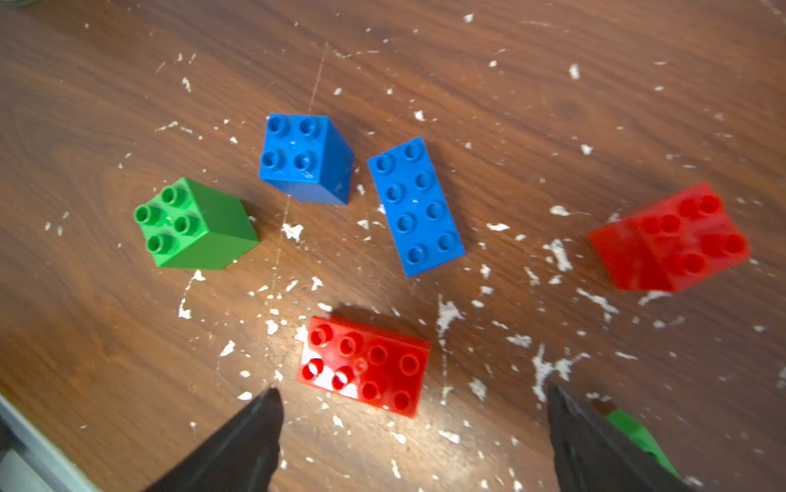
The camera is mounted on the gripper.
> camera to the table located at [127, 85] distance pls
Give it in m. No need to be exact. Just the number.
0.20
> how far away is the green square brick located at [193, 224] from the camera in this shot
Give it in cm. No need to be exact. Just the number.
14
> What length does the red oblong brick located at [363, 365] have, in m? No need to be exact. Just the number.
0.06
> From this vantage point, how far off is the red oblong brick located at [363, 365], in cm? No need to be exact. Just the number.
14
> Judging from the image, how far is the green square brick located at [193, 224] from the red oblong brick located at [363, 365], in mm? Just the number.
107
